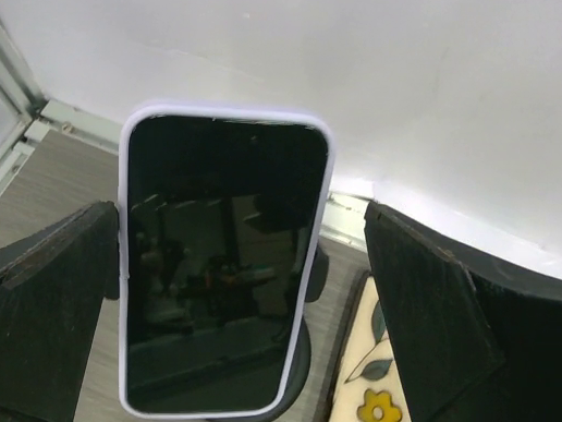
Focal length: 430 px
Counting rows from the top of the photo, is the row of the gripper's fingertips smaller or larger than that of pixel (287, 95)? The row number is larger for the gripper's fingertips.
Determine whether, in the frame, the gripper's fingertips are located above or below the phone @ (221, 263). The gripper's fingertips appear above the phone @ (221, 263) in the frame.
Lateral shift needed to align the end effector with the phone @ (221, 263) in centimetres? About 0.7 centimeters left.
